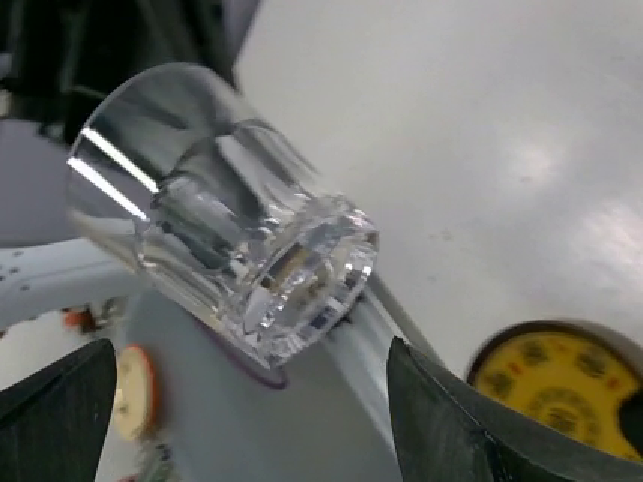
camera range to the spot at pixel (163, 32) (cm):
20
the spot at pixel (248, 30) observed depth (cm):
78
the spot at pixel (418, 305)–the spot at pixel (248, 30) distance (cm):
44
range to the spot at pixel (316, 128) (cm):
65
